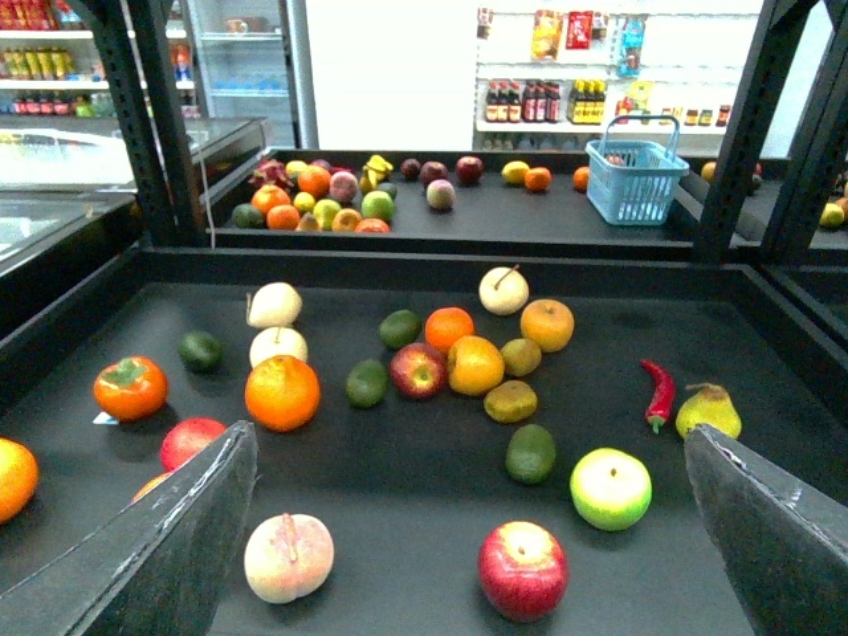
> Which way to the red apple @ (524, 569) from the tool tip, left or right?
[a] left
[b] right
b
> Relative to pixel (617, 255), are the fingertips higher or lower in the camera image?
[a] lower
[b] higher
a
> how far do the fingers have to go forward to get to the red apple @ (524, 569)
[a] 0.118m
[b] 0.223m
b
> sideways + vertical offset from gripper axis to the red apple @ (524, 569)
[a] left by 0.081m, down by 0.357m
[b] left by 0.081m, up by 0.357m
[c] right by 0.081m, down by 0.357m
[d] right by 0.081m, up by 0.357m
c
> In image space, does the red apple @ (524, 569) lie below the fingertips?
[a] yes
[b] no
a
